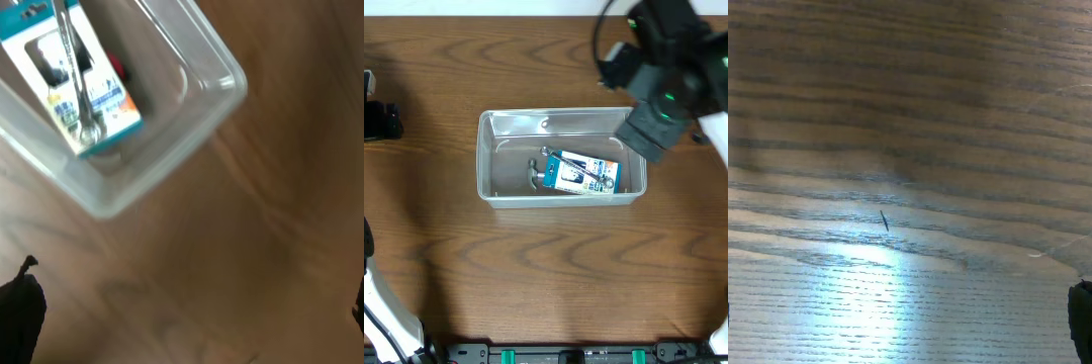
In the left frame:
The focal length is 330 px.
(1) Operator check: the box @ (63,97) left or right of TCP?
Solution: left
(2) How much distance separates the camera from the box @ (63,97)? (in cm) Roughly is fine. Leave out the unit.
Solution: 31
